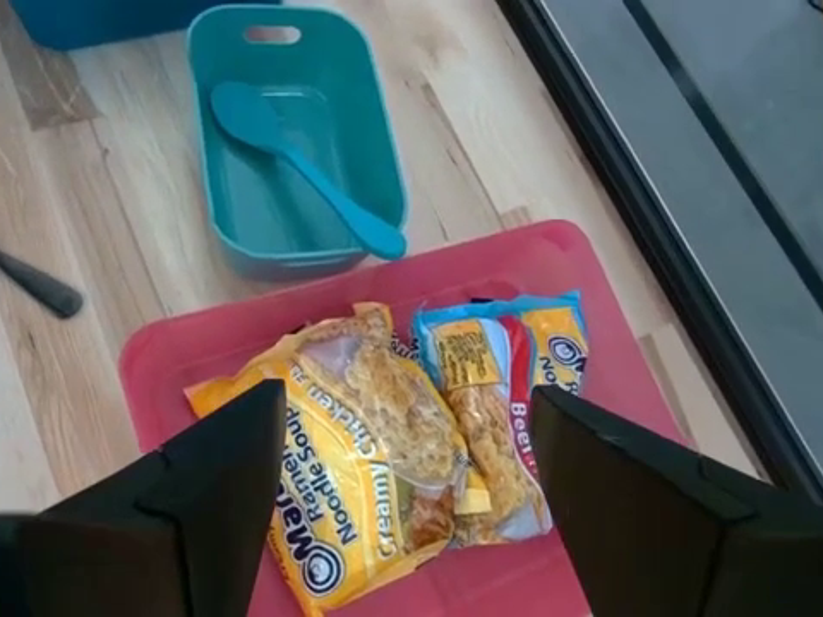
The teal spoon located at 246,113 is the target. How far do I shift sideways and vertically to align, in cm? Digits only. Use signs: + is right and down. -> -8.2, -4.9
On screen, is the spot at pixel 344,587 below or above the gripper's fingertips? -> below
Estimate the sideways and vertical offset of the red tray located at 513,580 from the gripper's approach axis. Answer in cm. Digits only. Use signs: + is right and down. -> 7.7, 19.8
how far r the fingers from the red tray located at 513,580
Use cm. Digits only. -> 25.7
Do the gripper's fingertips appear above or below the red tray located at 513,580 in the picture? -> above
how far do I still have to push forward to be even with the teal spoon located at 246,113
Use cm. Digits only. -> 27.7
